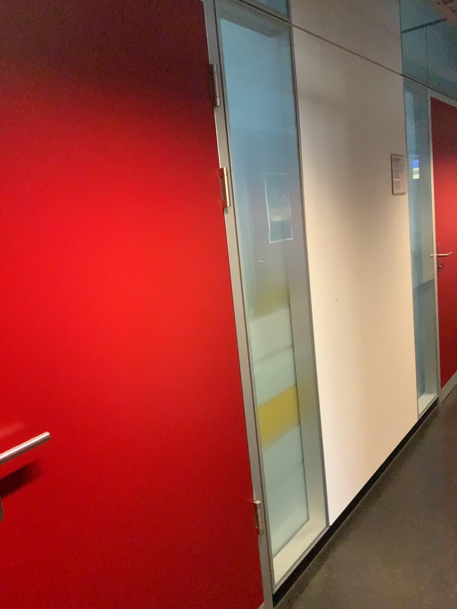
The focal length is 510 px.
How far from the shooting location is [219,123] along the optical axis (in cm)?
159

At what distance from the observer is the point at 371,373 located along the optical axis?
2.61 meters

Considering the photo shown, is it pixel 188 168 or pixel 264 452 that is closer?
pixel 188 168

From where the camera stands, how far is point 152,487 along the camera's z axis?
1382 mm

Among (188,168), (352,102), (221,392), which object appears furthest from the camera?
(352,102)

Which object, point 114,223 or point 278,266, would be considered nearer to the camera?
point 114,223

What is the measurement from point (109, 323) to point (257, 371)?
0.85 m

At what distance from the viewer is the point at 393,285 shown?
111 inches

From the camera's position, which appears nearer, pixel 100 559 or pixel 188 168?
pixel 100 559

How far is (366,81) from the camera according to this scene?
8.22ft

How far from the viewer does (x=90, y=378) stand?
47.8 inches

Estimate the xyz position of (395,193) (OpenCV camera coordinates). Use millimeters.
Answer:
(941, -590, 2842)

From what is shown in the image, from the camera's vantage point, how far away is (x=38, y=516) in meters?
1.11

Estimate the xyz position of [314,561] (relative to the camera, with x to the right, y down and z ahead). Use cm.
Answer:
(36, 110, 212)

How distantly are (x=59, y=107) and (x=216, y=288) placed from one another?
71 centimetres

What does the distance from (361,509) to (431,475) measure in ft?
1.61

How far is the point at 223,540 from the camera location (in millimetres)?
1648

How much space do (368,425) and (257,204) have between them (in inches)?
52.0

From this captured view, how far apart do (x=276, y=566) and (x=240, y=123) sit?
1.70 metres

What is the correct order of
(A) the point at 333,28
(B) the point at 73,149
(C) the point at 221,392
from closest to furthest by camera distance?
(B) the point at 73,149, (C) the point at 221,392, (A) the point at 333,28

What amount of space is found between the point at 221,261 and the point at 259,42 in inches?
35.2

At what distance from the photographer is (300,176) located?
2018mm

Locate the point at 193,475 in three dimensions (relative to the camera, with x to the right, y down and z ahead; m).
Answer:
(-0.10, 0.53, 1.52)
